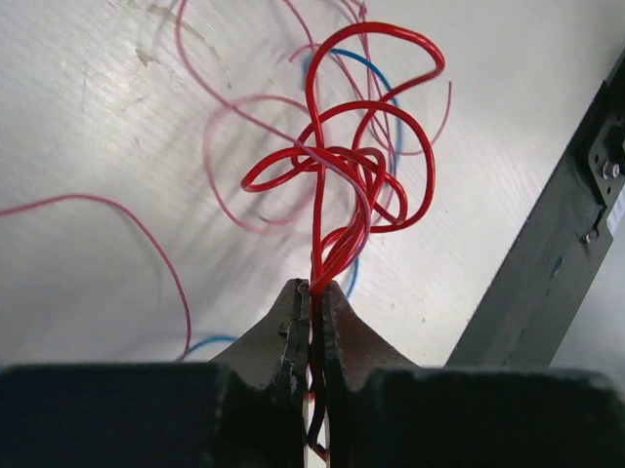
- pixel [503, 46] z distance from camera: 0.228 m
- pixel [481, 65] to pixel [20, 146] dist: 0.210 m
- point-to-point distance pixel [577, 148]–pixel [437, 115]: 0.159 m
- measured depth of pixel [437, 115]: 0.211 m
